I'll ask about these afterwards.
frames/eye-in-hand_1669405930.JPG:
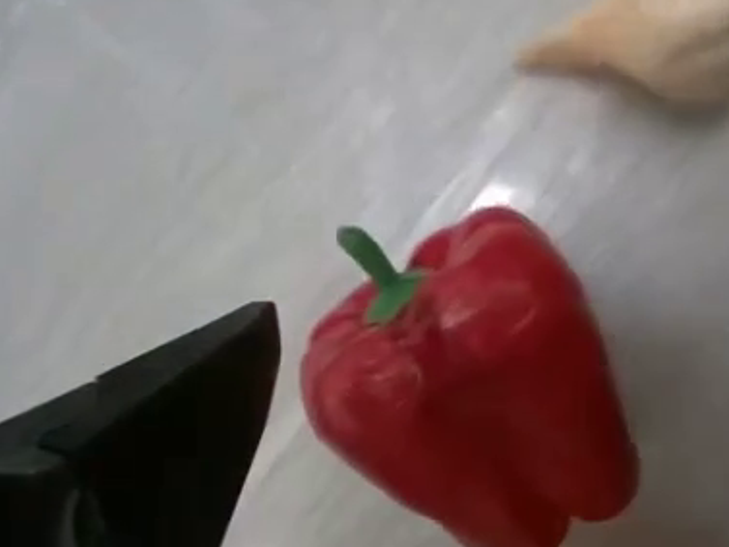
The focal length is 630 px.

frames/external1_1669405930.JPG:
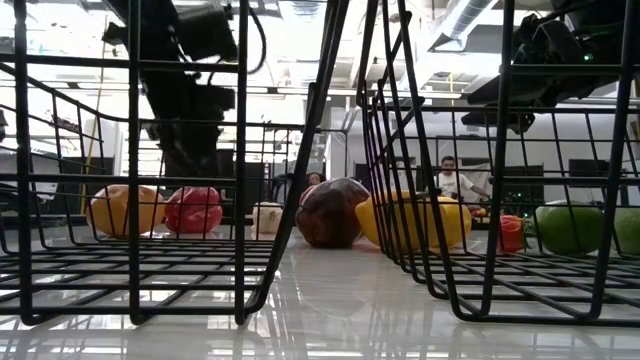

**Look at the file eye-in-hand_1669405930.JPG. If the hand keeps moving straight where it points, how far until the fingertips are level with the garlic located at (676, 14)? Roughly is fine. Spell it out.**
Seven centimetres

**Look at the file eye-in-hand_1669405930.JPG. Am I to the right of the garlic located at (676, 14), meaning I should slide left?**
No

